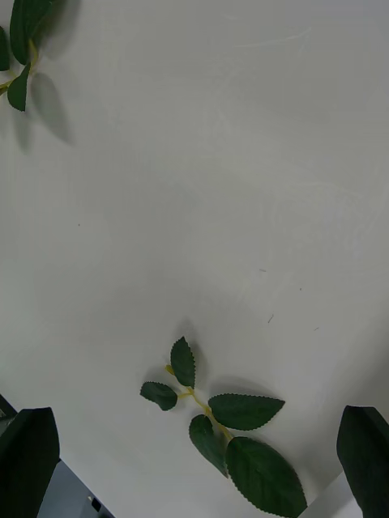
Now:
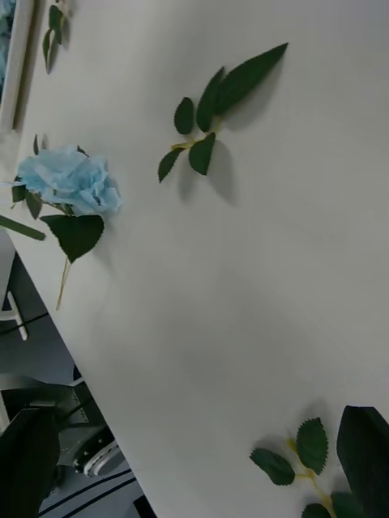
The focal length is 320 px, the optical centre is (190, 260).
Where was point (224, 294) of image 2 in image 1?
[84, 241]
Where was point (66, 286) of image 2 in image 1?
out of view
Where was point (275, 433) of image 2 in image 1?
[155, 364]
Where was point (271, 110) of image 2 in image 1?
[83, 28]
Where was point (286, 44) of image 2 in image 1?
out of view
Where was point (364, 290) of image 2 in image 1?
[198, 202]
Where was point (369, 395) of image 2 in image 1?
[220, 302]
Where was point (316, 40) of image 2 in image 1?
out of view
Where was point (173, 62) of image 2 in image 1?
out of view
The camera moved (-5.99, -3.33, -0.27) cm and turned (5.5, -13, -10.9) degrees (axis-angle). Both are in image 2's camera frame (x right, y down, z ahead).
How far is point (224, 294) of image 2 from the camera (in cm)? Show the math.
Same point in image 1: (84, 241)
Lens distortion: small
Corrected for the turn = (84, 241) rotated by (-5.5, 13, 10.9) degrees = (162, 260)
Parallax in x = 162 − 224 = -62 px
Pixels from centre = 162 − 190 = -28 px
Depth = (focal length × move right − pixels from centre × move ahead) / parallax = (320 × (-5.99) − (-28) × (-0.27)) / (-62) = (-1916.8 − 7.56) / (-62) = -1924.36 / (-62) = 31.0 cm
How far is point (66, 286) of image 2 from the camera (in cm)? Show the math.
Same point in image 1: out of view, so can't triangulate
Depth by eye ≈ 55.4 cm
